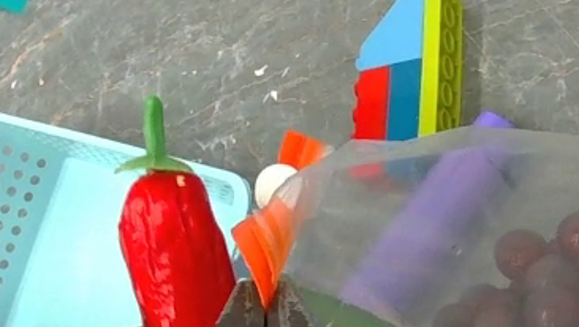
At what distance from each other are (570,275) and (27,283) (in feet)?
1.444

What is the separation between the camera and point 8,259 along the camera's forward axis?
54.8 centimetres

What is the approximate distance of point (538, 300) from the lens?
0.848 ft

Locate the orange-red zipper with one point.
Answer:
(263, 237)

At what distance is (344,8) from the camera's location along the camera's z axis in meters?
0.456

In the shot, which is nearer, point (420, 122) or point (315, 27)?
point (420, 122)

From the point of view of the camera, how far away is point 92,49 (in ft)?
2.002

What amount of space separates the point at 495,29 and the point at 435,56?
0.047 m

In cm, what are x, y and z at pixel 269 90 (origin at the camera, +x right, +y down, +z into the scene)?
(-1.3, -4.9, 47.1)

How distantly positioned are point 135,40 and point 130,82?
0.040 meters

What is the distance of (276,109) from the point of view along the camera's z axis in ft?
1.515

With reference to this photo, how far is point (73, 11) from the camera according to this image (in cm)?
64.9

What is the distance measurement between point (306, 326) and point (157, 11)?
0.496 meters

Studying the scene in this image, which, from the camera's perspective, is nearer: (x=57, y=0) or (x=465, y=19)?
(x=465, y=19)

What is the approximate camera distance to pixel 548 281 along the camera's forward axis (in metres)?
0.263

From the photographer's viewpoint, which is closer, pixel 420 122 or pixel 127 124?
pixel 420 122

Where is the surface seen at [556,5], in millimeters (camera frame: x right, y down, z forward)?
(141, -83, 372)

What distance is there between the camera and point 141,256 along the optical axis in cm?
18.5
